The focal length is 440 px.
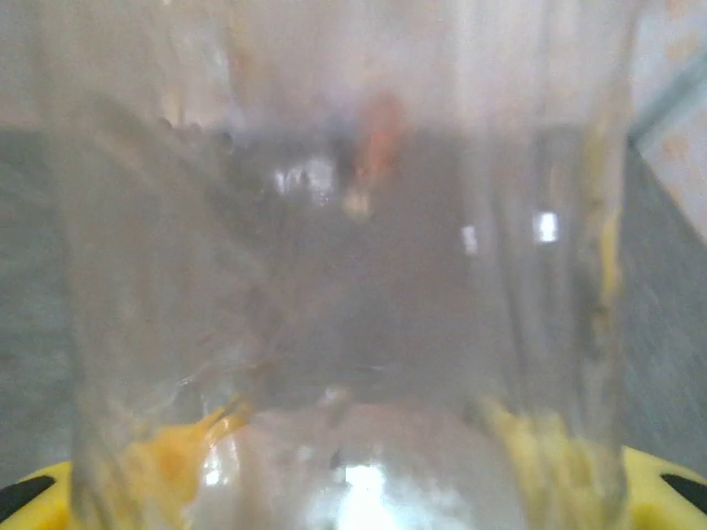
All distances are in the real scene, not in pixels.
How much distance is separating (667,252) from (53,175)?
830 millimetres

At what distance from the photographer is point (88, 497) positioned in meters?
0.060

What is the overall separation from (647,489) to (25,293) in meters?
0.492

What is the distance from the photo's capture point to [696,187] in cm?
72.5

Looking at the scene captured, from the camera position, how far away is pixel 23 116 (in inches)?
19.82

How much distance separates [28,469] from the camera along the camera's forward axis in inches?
13.33

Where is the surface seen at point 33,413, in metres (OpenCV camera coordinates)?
(-0.262, 0.123, 0.359)

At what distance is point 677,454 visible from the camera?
0.473 meters

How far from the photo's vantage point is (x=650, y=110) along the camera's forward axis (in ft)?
2.498

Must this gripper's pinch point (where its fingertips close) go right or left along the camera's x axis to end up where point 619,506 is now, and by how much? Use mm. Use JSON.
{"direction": "right", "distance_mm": 35}

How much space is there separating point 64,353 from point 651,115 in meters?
0.944

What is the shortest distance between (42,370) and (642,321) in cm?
67.9

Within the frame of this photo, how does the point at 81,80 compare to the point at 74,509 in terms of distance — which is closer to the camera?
the point at 74,509

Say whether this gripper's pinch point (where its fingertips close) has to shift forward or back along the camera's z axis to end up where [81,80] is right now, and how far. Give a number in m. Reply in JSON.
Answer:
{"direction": "forward", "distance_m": 0.435}

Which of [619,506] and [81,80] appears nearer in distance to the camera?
[619,506]

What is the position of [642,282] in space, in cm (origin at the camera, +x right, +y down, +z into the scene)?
(41.1, 2.2, 60.1)

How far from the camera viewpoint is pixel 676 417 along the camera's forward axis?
19.59 inches

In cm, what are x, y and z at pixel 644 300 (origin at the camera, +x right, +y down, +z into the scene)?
(40.2, 4.7, 58.3)

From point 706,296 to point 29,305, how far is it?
2.750 ft

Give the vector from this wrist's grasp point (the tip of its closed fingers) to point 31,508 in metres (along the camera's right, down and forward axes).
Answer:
(-0.044, -0.002, -0.035)

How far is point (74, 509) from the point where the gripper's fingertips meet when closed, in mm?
52

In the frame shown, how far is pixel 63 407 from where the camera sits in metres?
0.366

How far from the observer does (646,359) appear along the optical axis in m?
0.533
